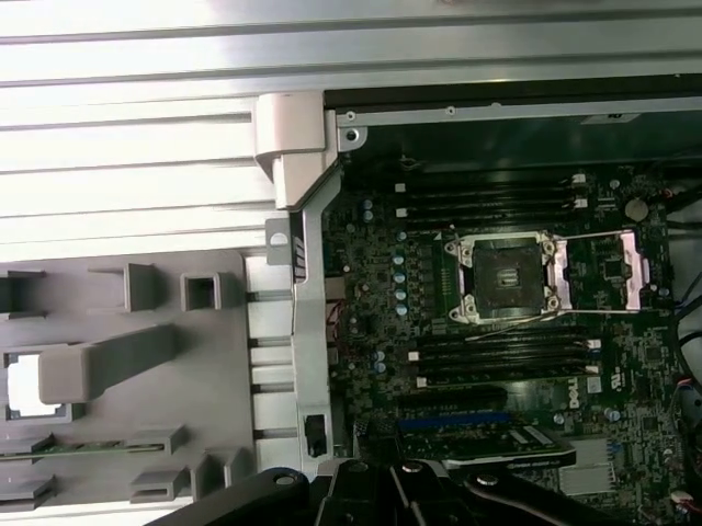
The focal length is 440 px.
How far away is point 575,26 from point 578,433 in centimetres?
36.2

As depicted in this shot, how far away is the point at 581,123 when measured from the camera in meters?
0.245

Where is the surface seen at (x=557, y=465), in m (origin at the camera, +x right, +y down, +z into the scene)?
(0.142, 0.134, 0.292)

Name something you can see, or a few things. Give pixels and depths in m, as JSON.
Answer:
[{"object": "socket", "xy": [507, 275], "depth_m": 0.361}, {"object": "cpu", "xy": [24, 384], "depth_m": 0.351}]

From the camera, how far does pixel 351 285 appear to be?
1.180 feet

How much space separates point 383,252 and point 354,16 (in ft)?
0.710

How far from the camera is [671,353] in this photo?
36.6 cm

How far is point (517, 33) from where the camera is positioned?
0.393 metres

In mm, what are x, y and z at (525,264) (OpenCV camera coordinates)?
(147, -2, 361)

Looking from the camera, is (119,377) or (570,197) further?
(570,197)

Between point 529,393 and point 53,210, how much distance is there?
43.9 centimetres

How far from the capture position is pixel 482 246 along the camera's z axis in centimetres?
36.2

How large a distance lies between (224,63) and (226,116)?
0.161 ft

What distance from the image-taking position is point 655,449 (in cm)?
36.3

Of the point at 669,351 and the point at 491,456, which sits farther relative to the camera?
the point at 669,351

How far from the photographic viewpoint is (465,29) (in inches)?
15.42

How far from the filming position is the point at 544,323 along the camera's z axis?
36.2 cm

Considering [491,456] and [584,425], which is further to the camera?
[584,425]
